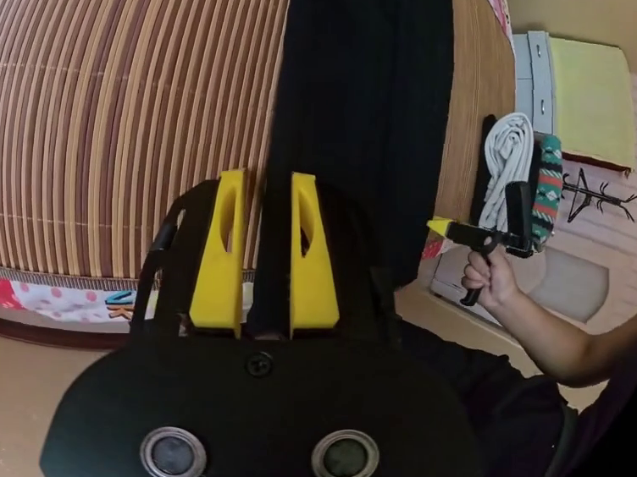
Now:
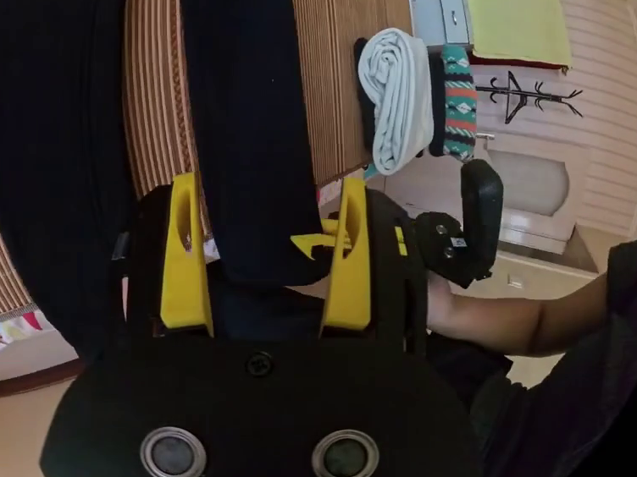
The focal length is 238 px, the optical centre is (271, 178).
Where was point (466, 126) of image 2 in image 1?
[550, 212]
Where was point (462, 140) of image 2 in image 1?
[544, 225]
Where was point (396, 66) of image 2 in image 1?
[519, 146]
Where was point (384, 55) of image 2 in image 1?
[511, 134]
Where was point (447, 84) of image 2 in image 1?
[542, 171]
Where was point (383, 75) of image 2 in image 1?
[506, 152]
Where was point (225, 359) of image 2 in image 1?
on the gripper
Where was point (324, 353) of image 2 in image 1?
on the gripper
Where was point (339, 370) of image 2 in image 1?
on the gripper
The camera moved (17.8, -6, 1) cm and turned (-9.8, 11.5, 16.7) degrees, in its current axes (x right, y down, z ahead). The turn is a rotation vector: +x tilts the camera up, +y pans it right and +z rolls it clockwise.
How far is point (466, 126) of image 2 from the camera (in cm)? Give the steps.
Same point in image 1: (550, 212)
Lens distortion: too large to triangulate
Depth ≈ 56.0 cm
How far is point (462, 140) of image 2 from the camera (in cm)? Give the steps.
Same point in image 1: (544, 225)
Lens distortion: too large to triangulate
Depth ≈ 57.8 cm
